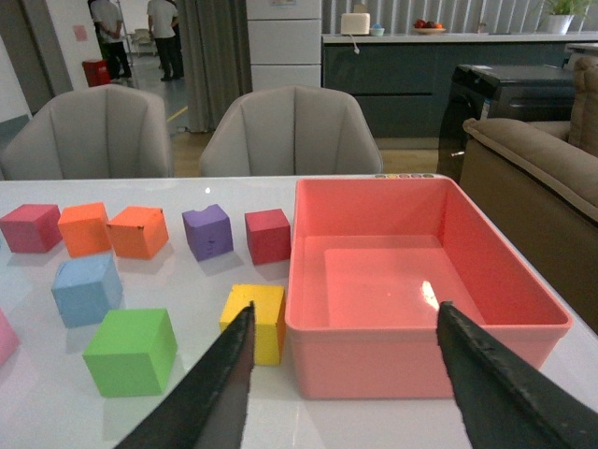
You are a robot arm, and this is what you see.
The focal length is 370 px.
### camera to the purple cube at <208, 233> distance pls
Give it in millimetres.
565 mm

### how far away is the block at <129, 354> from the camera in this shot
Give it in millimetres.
343 mm

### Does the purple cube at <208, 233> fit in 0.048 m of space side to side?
No

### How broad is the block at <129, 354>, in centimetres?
9.3 cm

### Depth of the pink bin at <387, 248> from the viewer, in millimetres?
599 mm

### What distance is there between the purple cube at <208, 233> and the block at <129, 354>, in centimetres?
24.8 cm

